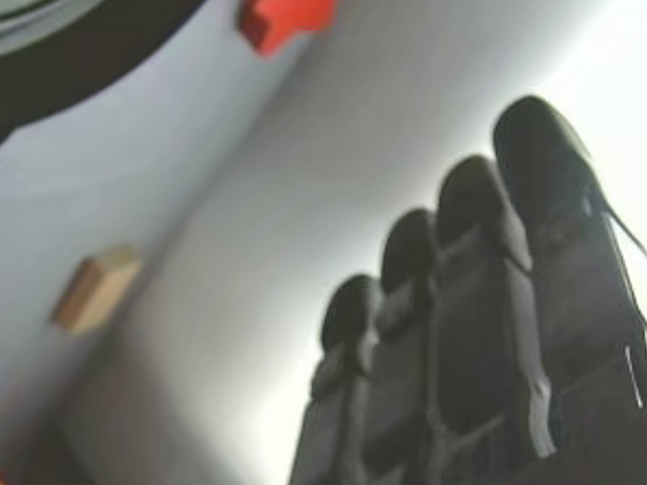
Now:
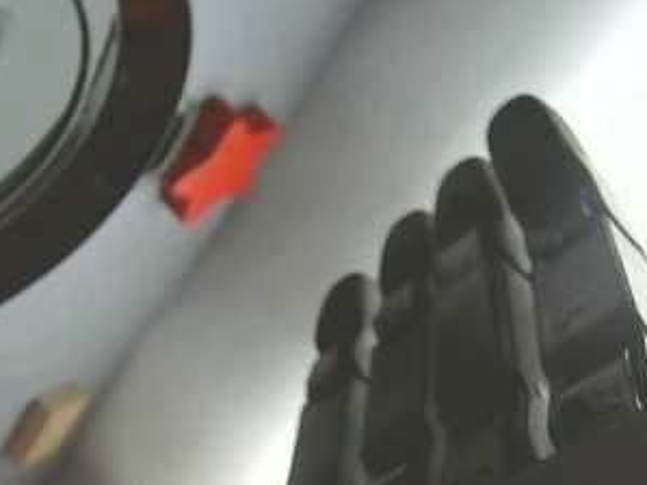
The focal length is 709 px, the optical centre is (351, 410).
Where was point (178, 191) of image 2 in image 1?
[260, 9]
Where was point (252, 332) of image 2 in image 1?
[313, 200]
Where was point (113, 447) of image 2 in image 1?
[160, 326]
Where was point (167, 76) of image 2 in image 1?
out of view
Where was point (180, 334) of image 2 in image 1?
[237, 202]
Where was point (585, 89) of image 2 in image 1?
out of view
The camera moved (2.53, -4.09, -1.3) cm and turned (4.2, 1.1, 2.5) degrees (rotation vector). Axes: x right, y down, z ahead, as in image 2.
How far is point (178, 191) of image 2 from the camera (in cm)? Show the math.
Match in image 1: (260, 9)
Lens distortion: small
Without the rotation = (260, 9) rotated by (-4.2, -1.1, -2.5) degrees = (234, 78)
Shift in y = 78 − 191 = -113 px
Pixels from centre = 78 − 410 = -332 px
Depth = (focal length × move down − pixels from centre × move ahead) / shift = (709 × (-4.09) − (-332) × (-1.3)) / (-113) = (-2899.81 − 431.6) / (-113) = -3331.41 / (-113) = 29.5 cm
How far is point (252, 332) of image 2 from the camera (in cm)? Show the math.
Match in image 1: (313, 200)
Lens distortion: small
Without the rotation = (313, 200) rotated by (-4.2, -1.1, -2.5) degrees = (292, 257)
Shift in y = 257 − 332 = -75 px
Pixels from centre = 257 − 410 = -153 px
Depth = (focal length × move down − pixels from centre × move ahead) / shift = (709 × (-4.09) − (-153) × (-1.3)) / (-75) = (-2899.81 − 198.9) / (-75) = -3098.71 / (-75) = 41.3 cm
